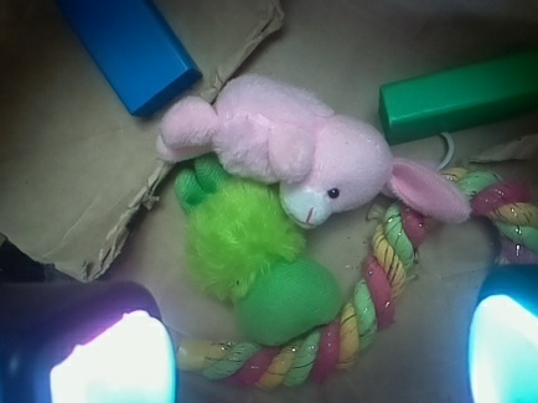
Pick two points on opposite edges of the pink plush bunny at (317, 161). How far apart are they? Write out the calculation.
True size ≈ 3.5 cm
Edges: (291, 216), (340, 116)
Apparent size = √((340 - 291)² + (216 - 116)²) = 111 px
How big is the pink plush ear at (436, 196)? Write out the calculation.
True size ≈ 2.7 cm
Edges: (392, 174), (469, 212)
Apparent size = √((469 - 392)² + (212 - 174)²) = 86 px
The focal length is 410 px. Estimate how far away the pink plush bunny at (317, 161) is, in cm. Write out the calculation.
Depth = focal length × true size / apparent size = 410 × 3.5 / 111 = 12.9 cm
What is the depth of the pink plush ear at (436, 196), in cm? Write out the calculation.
Depth = focal length × true size / apparent size = 410 × 2.7 / 86 = 12.9 cm
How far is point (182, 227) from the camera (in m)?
0.163
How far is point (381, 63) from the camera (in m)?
0.158
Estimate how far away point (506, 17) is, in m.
0.139
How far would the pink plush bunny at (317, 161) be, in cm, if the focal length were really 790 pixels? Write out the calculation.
Depth = focal length × true size / apparent size = 790 × 3.5 / 111 = 24.9 cm
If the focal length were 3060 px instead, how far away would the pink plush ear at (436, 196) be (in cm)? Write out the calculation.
Depth = focal length × true size / apparent size = 3060 × 2.7 / 86 = 96.1 cm
